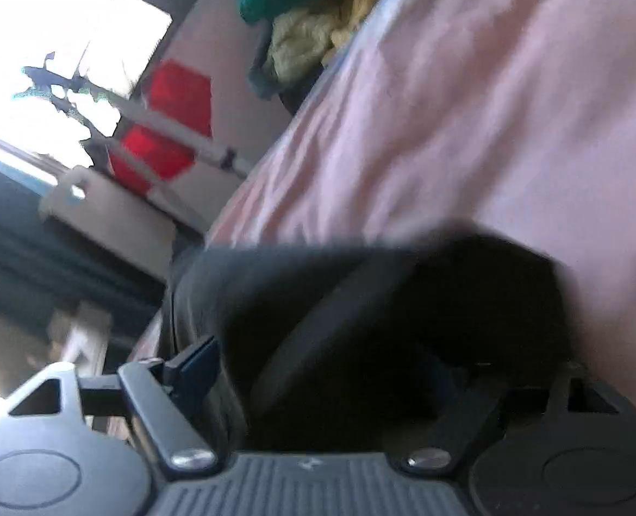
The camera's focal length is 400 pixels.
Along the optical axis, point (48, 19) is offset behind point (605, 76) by 105 cm.
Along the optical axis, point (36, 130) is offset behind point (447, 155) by 120 cm.
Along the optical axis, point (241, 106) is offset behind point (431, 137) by 120 cm.
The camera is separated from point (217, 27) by 133 cm.
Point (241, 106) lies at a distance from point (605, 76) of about 146 cm.
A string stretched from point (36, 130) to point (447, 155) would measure 188 cm.
